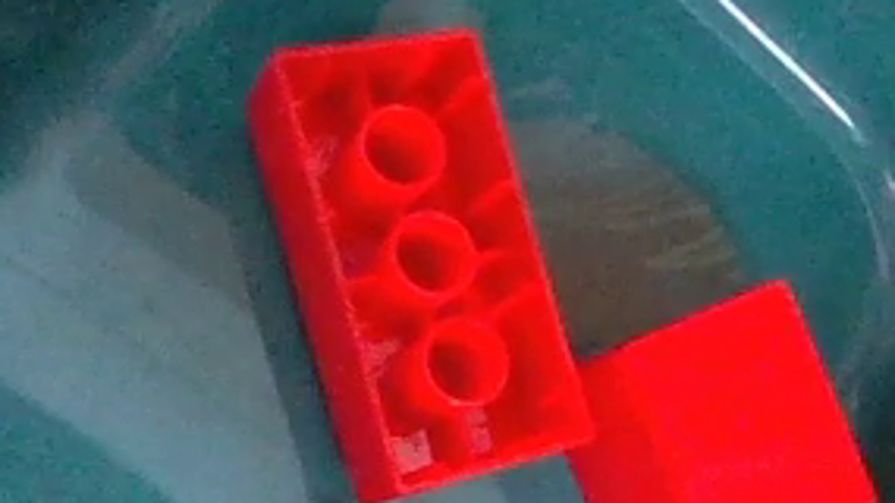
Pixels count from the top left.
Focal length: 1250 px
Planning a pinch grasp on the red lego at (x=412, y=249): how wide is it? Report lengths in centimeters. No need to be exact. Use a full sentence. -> A gripper closing on the red lego at (x=412, y=249) needs an opening of about 3cm.
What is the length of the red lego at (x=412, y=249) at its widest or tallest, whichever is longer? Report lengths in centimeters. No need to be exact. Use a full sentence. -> The overall length of the red lego at (x=412, y=249) works out to 6cm.
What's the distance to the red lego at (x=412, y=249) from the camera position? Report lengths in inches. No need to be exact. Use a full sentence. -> In this image, the depth of the red lego at (x=412, y=249) is roughly 7in.
